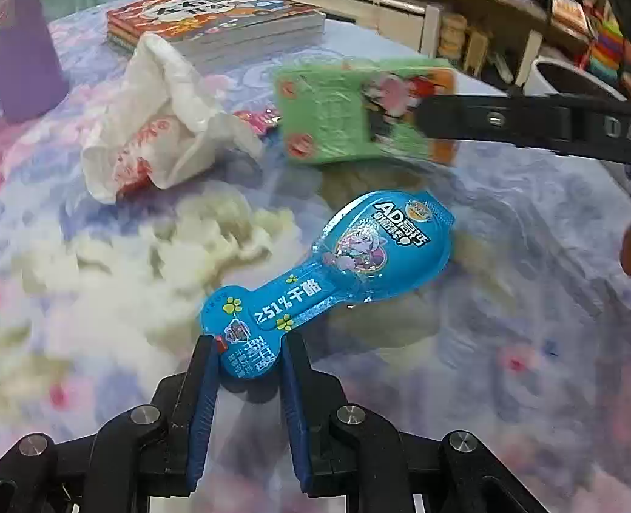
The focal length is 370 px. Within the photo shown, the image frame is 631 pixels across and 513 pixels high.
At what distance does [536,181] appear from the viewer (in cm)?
20.3

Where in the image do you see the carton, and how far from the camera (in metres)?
(324, 119), 0.156 metres

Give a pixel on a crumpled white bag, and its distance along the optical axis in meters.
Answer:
(155,130), 0.145 meters

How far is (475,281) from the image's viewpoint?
0.16 meters

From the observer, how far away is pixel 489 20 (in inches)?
40.76

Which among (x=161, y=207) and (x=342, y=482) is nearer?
(x=342, y=482)

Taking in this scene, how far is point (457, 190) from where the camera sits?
7.41 inches

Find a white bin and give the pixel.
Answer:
(567, 76)

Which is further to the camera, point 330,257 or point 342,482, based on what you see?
point 330,257

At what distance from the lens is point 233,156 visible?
0.19m

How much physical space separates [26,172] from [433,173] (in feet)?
0.79

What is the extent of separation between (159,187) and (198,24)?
0.18 metres

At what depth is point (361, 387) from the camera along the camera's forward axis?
12.4 centimetres

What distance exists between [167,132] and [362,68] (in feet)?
0.29

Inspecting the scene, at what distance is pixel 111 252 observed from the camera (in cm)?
14.4

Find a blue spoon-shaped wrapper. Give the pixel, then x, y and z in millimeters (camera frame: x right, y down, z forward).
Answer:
(355, 264), at (13, 3, 122)

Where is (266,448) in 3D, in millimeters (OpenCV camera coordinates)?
(-14, 62, 109)

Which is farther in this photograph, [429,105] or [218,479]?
[429,105]

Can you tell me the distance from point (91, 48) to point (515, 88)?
129.0 centimetres

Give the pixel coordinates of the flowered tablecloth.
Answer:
(506,397)

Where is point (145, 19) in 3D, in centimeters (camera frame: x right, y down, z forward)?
(-14.2, -21.6, 26.2)

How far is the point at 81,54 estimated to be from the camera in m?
0.28
